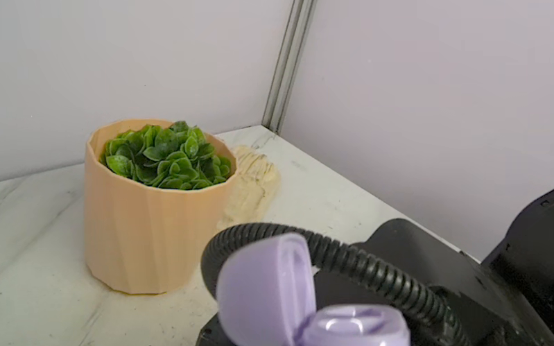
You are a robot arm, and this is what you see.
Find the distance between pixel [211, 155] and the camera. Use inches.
20.0 in
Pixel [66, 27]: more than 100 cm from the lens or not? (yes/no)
No
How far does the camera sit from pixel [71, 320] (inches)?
18.0 in
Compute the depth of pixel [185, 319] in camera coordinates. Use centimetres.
48.2 cm
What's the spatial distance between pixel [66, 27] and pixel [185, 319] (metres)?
0.344 m
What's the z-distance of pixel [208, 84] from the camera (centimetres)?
80.1 cm
